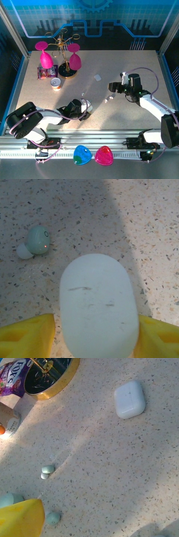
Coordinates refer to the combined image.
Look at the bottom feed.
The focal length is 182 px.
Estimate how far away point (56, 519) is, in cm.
25.6
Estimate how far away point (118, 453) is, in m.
0.26
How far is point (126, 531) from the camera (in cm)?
21.1
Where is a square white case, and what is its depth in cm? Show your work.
Position in the image: (129, 399)
Opposite edges: (115, 403), (144, 396)
Size in the image = √((144 - 115)² + (403 - 396)²) = 30 px
True size ≈ 4.4 cm
Depth = focal length · true size / size in the image = 182 · 4.4 / 30 = 26.7 cm
